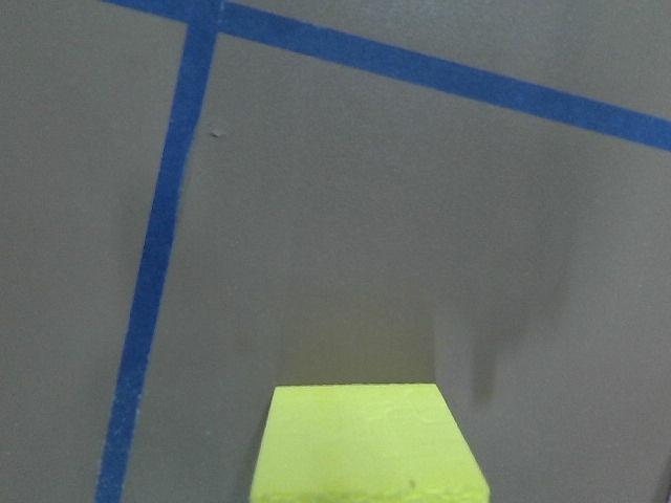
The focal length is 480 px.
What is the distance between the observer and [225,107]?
0.165m

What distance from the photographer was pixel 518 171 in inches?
6.73

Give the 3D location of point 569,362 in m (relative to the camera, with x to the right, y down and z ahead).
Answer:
(0.089, 0.043, 0.183)

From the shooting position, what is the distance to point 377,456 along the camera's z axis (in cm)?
13.6

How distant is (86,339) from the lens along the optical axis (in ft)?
0.579

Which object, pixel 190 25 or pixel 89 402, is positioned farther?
pixel 89 402

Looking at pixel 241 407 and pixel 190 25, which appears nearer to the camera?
pixel 190 25

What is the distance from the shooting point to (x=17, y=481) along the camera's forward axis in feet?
0.607

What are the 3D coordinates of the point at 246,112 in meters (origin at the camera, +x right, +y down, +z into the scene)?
(-0.030, -0.047, 0.165)

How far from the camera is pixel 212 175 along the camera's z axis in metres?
0.168

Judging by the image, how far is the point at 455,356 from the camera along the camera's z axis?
0.182 meters

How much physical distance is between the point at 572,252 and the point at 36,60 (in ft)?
0.649

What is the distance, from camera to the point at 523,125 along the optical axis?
168 millimetres

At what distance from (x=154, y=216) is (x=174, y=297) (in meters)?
0.030

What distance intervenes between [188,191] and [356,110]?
6.5cm

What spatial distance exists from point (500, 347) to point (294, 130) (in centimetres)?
11.0

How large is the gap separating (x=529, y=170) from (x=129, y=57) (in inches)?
5.61

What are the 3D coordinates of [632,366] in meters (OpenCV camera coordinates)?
(0.114, 0.045, 0.184)

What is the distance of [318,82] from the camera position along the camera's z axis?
6.46 inches

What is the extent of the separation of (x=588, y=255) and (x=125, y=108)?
0.172 m

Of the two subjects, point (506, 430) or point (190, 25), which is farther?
point (506, 430)
